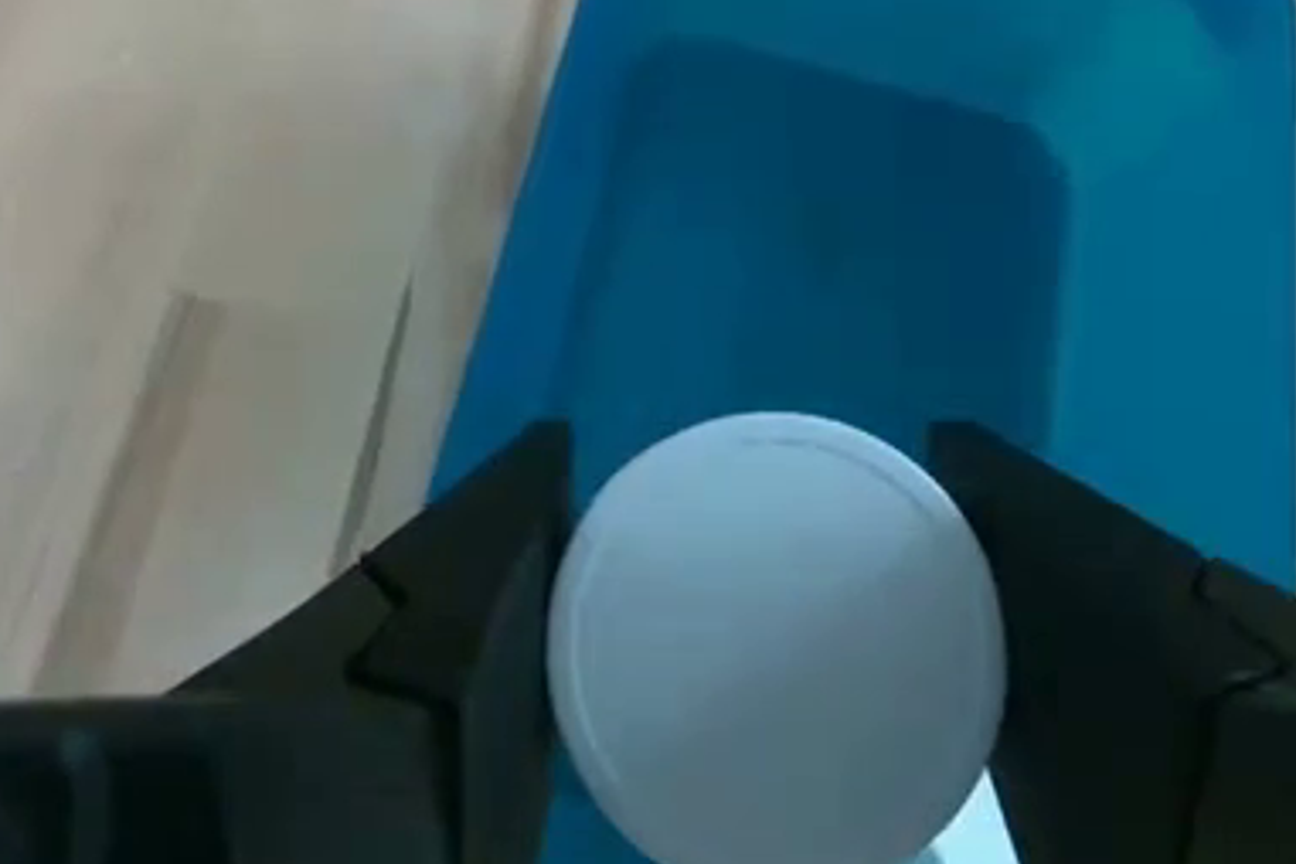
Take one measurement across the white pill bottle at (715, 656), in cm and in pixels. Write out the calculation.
Actual size ≈ 3.4 cm
Edges: (549, 656), (1005, 656)
Apparent size = 1005 - 549 = 456 px
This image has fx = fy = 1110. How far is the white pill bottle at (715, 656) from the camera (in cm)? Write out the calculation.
Distance from the camera = focal length × actual size / apparent size = 1110 × 3.4 / 456 = 8.3 cm
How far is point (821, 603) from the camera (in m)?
0.08
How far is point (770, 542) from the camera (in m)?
0.08
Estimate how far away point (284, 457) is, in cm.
21.0
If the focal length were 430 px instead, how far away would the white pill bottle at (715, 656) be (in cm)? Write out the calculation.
Distance from the camera = focal length × actual size / apparent size = 430 × 3.4 / 456 = 3.2 cm
